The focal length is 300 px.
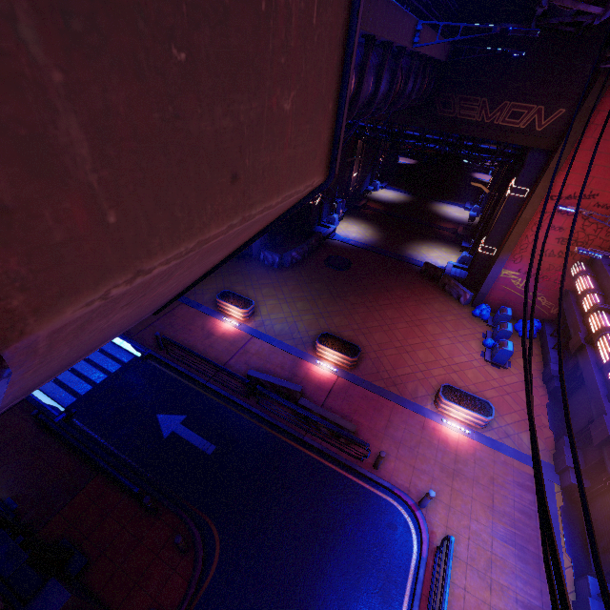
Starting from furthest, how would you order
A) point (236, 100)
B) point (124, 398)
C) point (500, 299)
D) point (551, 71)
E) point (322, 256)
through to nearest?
point (322, 256) > point (500, 299) > point (551, 71) > point (124, 398) > point (236, 100)

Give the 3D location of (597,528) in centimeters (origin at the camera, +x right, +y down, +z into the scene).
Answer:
(967, 740, 1009)

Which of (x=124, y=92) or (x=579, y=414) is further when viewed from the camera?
(x=579, y=414)

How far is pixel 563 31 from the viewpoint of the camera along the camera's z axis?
45.7ft

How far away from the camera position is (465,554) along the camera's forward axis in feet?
31.9

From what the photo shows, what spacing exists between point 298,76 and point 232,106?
0.71 metres

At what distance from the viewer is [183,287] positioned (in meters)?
4.49

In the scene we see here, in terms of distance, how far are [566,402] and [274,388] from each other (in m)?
11.4

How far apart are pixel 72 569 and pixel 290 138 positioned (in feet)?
40.6

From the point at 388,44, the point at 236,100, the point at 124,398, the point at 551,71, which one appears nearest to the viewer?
the point at 236,100

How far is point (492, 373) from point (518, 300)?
5.97 m

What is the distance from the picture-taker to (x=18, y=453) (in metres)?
10.8

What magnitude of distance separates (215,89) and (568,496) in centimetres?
1642

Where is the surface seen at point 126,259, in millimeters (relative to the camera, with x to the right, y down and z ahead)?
(-798, -202, 1362)

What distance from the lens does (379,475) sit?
11.4m

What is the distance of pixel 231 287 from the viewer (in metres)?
19.5

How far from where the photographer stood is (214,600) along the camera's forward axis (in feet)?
27.9

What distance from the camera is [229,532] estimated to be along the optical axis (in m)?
9.73

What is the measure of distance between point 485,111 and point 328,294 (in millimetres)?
13202

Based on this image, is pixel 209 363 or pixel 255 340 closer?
pixel 209 363

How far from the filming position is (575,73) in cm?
1435

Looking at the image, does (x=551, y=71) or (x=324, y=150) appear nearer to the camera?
(x=324, y=150)

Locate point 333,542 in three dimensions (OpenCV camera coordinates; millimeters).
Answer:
(901, 7620, 9773)
